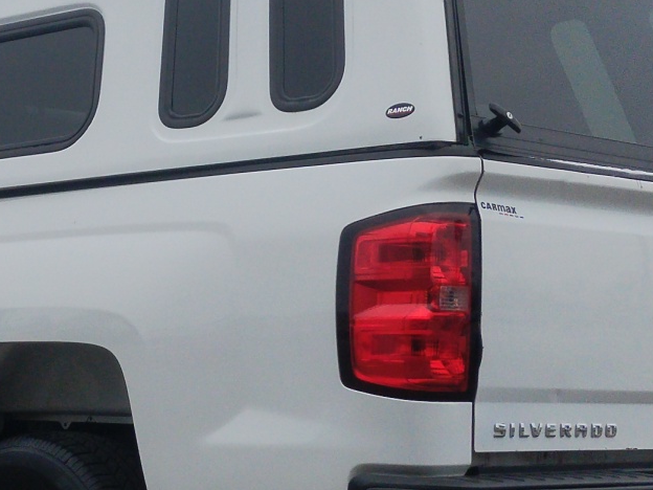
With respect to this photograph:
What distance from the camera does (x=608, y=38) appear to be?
4.60 m

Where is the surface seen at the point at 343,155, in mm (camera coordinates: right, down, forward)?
(39, -212, 3910)

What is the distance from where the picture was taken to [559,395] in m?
3.91

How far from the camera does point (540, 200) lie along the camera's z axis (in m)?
3.95

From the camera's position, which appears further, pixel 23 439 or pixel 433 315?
pixel 23 439

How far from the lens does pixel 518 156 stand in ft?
12.9

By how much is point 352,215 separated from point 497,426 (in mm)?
587

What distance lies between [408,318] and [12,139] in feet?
5.33

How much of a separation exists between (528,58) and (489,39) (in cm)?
15

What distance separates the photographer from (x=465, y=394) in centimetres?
369

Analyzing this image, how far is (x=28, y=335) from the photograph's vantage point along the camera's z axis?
4.37 metres

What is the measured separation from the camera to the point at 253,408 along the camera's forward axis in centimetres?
388

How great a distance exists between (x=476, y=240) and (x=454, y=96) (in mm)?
371

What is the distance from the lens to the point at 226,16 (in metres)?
4.32

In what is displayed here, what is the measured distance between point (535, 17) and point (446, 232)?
89 centimetres

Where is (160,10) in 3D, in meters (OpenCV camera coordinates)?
(-0.46, -0.64, 4.48)

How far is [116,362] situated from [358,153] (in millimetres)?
1069

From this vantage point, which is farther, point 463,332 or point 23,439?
point 23,439

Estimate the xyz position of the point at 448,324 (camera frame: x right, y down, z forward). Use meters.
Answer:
(0.27, 0.18, 3.67)

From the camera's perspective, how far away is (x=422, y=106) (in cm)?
384
